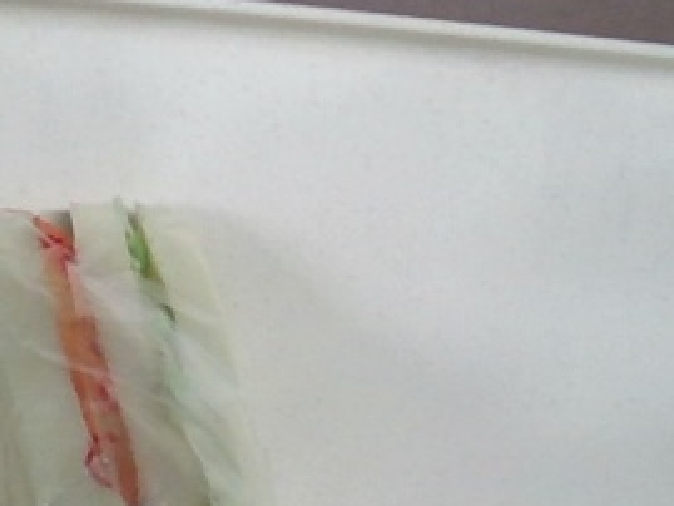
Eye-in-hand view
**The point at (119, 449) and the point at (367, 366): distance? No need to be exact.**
~10 cm

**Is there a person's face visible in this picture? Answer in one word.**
No

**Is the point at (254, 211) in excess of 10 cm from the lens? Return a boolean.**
true

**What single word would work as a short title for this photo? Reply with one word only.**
Layers

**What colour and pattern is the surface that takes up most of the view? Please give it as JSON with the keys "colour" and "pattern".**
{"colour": "off-white", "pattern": "plain"}

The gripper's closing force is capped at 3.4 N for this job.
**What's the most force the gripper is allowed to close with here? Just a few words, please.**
3.4 N at most

